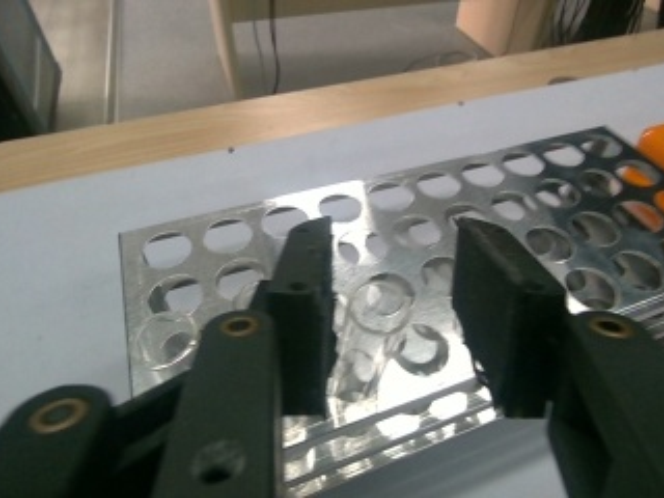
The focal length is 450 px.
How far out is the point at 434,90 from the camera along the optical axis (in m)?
0.441

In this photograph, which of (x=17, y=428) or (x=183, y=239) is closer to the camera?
(x=17, y=428)

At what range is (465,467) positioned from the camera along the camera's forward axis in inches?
7.38

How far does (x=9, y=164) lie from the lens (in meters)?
0.365

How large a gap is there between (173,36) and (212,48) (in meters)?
0.257

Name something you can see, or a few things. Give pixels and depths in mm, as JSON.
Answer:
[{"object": "test tube", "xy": [378, 316], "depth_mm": 152}, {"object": "metal rack", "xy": [571, 223], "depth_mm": 181}]

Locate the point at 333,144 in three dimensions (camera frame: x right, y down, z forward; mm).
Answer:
(1, -80, 346)

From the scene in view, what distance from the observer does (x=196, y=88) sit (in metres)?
1.799

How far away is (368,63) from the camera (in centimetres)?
190.2

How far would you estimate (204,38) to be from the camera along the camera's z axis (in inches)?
83.79

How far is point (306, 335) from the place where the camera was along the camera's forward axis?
7.9cm

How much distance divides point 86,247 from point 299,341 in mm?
243

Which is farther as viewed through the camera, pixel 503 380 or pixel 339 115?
pixel 339 115

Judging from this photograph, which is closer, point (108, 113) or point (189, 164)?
point (189, 164)

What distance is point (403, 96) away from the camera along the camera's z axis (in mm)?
433

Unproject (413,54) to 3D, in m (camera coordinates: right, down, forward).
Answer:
(0.360, -0.848, 1.954)

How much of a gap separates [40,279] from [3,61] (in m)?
1.279

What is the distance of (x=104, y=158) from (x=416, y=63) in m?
1.776
